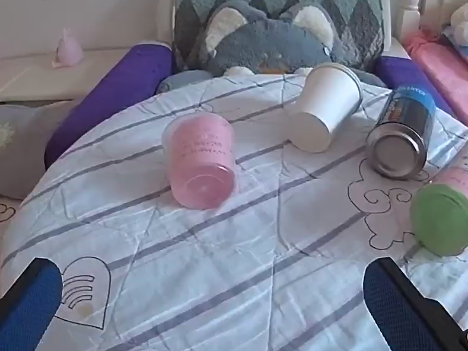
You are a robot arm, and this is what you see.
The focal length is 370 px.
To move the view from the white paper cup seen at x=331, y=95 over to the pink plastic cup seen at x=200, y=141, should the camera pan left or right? left
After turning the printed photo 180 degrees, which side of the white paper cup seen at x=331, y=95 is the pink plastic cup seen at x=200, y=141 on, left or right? right
